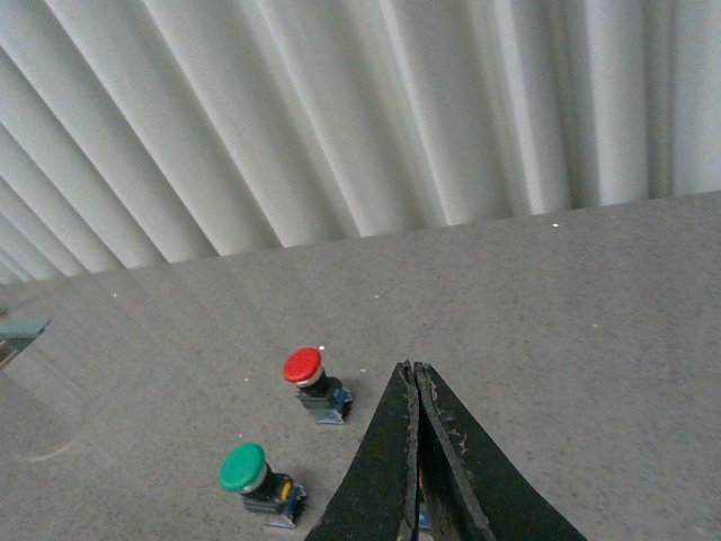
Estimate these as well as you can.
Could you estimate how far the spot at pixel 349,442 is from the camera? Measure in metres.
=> 0.409 metres.
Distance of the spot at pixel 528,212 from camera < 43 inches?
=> Yep.
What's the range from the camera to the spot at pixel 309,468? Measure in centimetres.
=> 40.3 centimetres.
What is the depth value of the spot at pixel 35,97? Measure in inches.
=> 28.6 inches.
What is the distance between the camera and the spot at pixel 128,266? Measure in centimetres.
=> 92.8 centimetres.
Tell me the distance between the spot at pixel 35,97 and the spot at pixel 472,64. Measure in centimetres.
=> 69.3 centimetres.
